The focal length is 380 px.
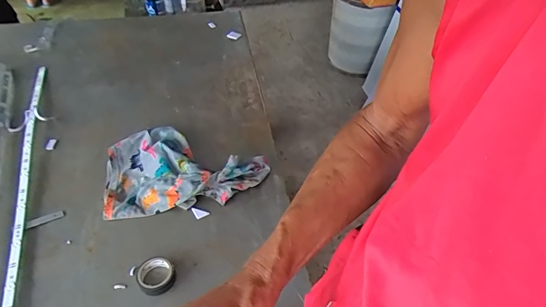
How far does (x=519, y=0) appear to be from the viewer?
188 millimetres

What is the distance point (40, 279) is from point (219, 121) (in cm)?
43.9

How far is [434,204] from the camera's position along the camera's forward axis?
0.236 m

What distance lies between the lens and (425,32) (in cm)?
29.0

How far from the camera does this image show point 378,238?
27.6cm

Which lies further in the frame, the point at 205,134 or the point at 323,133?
the point at 323,133

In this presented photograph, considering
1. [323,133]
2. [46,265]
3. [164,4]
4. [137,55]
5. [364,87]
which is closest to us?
[46,265]

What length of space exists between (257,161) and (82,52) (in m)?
0.598

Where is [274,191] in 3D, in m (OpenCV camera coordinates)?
(0.004, 0.070, 0.691)

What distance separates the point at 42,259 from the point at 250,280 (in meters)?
0.437

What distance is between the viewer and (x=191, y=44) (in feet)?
3.572

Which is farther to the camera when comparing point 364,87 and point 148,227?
point 364,87

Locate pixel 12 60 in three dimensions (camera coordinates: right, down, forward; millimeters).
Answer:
(-667, -238, 986)

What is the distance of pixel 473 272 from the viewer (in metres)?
0.226

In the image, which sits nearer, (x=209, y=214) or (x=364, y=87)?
(x=209, y=214)

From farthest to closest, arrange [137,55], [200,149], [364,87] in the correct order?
[364,87], [137,55], [200,149]

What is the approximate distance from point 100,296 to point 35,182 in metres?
0.290

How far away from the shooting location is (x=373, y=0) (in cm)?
213.3

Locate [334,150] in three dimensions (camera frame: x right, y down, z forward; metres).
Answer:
(0.067, -0.003, 0.409)

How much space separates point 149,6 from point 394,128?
50.10 inches

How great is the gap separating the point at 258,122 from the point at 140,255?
0.381m

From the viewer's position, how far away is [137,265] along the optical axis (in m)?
0.580

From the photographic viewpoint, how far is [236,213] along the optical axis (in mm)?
662
